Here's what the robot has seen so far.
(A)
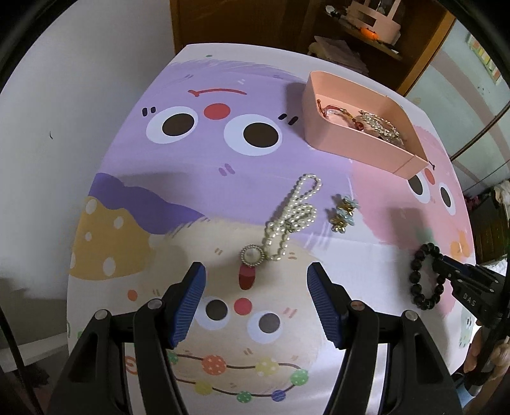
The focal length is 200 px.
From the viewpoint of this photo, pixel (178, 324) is 7 cm away.
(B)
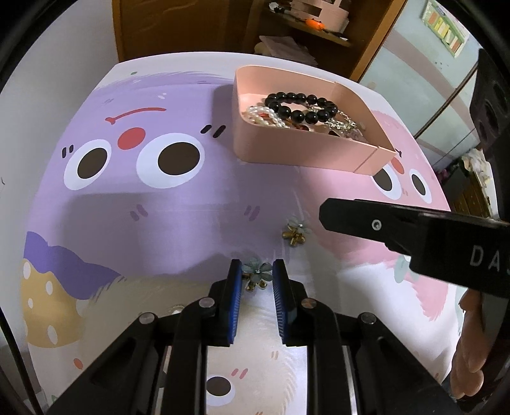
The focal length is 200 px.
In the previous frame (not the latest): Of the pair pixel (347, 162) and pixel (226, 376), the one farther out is pixel (347, 162).
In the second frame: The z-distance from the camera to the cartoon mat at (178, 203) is 15 cm.
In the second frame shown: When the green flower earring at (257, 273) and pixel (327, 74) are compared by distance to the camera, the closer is the green flower earring at (257, 273).
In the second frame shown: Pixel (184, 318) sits 7 cm from the camera.
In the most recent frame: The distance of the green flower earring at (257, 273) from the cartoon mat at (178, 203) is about 8 cm.
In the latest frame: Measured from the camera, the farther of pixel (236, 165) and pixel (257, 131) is pixel (236, 165).
